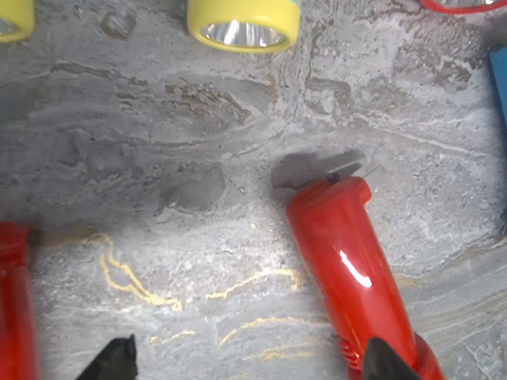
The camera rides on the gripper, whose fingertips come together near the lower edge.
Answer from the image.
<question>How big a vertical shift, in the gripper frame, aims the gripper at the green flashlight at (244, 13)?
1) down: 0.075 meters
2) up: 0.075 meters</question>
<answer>2) up: 0.075 meters</answer>
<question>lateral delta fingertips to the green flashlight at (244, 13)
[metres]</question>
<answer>left: 0.002 meters</answer>
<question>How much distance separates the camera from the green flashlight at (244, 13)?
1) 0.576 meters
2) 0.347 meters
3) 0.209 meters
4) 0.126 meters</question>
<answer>4) 0.126 meters</answer>
